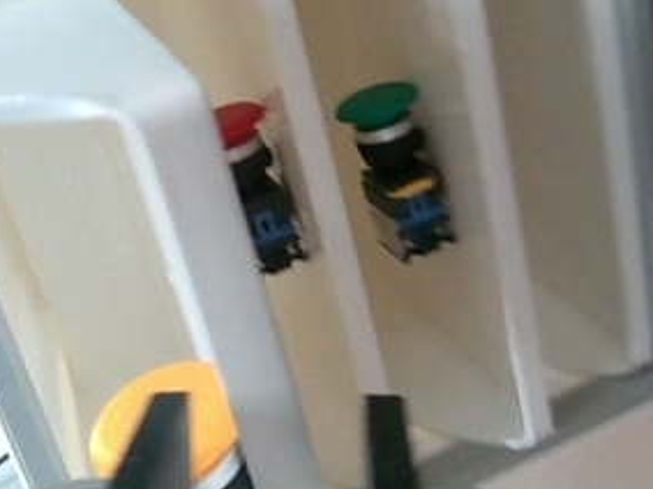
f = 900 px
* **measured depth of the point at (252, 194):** 16.2 in
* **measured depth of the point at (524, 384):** 15.5 in
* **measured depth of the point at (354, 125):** 15.9 in
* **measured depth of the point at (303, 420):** 7.1 in
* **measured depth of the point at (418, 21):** 14.4 in
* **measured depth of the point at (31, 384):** 12.9 in
